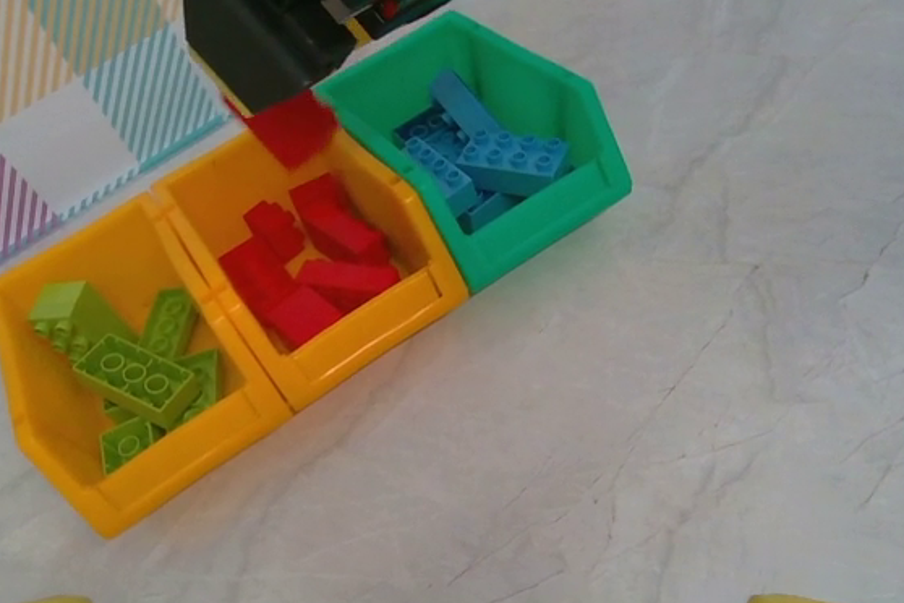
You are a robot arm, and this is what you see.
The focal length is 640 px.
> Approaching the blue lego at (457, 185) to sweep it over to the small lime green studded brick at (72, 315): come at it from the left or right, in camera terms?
right
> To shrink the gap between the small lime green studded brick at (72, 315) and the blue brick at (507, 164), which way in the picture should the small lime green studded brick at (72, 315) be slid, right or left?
right
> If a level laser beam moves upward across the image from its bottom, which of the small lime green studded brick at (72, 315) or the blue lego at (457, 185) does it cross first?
the small lime green studded brick
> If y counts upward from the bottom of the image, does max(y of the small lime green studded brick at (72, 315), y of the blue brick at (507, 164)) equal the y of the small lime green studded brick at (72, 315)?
no
